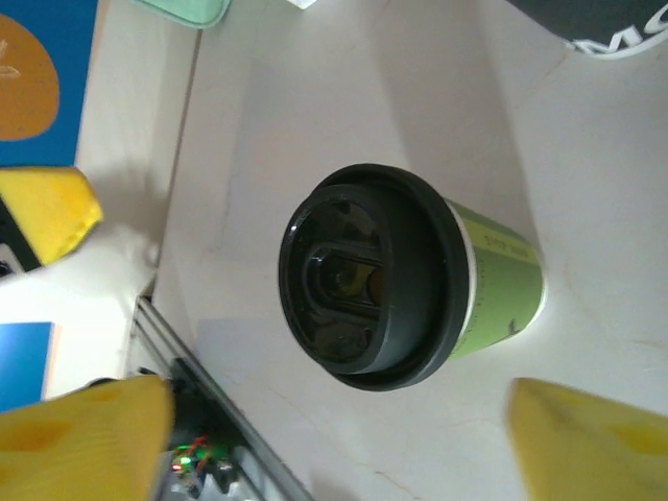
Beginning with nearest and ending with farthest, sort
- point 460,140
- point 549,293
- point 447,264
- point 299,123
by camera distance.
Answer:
point 447,264 → point 549,293 → point 460,140 → point 299,123

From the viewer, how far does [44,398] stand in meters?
0.673

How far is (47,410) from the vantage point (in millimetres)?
73

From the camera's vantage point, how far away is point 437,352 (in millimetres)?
136

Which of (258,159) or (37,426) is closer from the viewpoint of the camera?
(37,426)

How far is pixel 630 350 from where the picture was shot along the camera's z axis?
0.608 ft

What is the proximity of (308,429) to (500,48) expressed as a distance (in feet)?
1.050

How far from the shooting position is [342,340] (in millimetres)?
151

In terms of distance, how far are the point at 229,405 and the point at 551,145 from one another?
15.92 inches

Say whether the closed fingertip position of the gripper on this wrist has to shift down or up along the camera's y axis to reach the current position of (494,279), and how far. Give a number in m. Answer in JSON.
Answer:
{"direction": "up", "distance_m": 0.023}

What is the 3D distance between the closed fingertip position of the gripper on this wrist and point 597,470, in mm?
50

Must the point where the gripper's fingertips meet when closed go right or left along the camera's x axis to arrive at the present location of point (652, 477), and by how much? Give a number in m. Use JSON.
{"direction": "right", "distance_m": 0.043}

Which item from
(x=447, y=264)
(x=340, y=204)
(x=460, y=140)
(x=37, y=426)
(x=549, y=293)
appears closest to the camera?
(x=37, y=426)

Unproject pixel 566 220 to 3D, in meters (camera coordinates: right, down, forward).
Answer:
(0.121, -0.015, 0.211)

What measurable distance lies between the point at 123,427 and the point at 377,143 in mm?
279

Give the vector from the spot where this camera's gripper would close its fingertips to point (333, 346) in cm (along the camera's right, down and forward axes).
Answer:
(-0.1, 0.2, 6.0)

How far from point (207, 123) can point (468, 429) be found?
0.505 m

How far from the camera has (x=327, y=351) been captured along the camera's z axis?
15.6 centimetres

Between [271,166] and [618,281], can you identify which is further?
[271,166]

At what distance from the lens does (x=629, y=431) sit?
7.0 centimetres

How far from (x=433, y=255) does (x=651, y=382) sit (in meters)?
0.129

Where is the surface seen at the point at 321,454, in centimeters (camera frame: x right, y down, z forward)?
(-0.8, 16.8, 33.6)

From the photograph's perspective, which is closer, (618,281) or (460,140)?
(618,281)

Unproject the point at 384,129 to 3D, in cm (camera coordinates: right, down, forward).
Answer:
(4.0, -9.2, 31.4)

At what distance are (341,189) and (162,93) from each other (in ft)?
2.111

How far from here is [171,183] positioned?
0.678 meters

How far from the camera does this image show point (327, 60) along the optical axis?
375 mm
